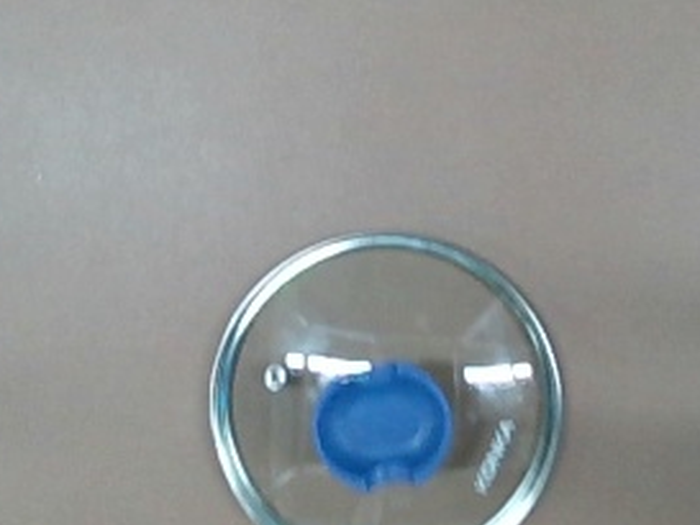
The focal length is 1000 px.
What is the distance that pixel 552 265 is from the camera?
0.485 meters

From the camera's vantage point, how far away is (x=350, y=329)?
1.620 feet

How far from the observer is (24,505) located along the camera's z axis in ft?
1.672

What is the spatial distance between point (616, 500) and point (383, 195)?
0.189 meters

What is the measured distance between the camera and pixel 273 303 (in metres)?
0.496

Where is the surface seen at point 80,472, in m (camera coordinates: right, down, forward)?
(-0.136, 0.106, 0.507)

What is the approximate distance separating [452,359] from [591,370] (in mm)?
68

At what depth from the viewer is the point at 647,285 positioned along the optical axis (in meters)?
0.482

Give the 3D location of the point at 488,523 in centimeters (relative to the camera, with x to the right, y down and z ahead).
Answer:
(6.9, 12.9, 49.1)

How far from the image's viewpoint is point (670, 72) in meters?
0.477

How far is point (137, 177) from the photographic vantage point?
0.499 m

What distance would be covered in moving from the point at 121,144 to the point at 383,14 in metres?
0.145

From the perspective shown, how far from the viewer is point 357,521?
0.497 meters

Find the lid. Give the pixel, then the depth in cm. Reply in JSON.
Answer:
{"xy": [388, 439], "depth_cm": 44.4}

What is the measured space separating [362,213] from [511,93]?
0.094m
